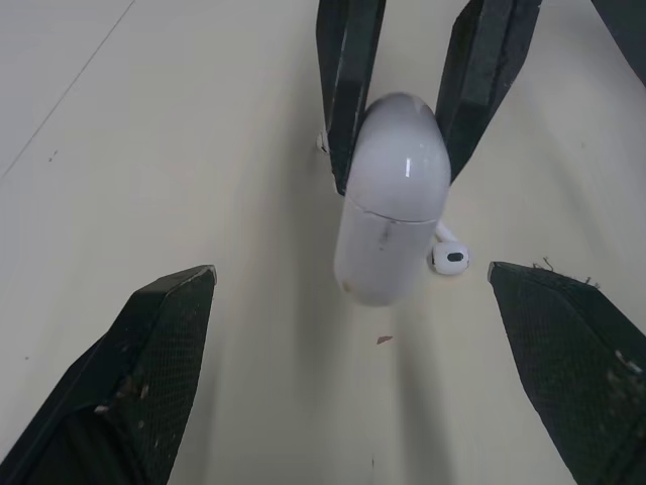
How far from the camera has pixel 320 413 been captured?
148mm

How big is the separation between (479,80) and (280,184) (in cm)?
14.0

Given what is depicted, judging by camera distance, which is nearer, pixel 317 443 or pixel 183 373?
pixel 183 373

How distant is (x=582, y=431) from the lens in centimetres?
6.6

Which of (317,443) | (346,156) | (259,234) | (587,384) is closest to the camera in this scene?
(587,384)

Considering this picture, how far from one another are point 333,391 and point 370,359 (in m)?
0.02

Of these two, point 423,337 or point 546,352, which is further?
point 423,337

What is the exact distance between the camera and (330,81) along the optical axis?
0.278ft

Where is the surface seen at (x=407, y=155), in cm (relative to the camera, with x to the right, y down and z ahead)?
(1.6, -1.7, 7.7)

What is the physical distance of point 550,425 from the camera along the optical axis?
7.6cm

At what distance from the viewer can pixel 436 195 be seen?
7.8cm

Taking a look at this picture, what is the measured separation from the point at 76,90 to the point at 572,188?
316mm

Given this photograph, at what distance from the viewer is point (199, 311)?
0.09 m

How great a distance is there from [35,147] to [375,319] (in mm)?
233

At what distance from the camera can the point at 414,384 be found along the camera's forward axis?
6.05 inches

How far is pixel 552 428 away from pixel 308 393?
9.4 cm

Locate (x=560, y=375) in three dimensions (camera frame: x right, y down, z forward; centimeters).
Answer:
(4.3, 2.4, 7.1)

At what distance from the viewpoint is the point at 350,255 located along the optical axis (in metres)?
0.08

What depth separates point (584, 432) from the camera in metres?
0.07

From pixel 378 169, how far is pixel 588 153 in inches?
7.83

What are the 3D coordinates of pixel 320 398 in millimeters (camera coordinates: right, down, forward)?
(-2, 60, 151)

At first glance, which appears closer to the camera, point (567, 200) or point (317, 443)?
point (317, 443)

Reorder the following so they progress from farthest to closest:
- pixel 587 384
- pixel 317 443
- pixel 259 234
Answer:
pixel 259 234 > pixel 317 443 > pixel 587 384
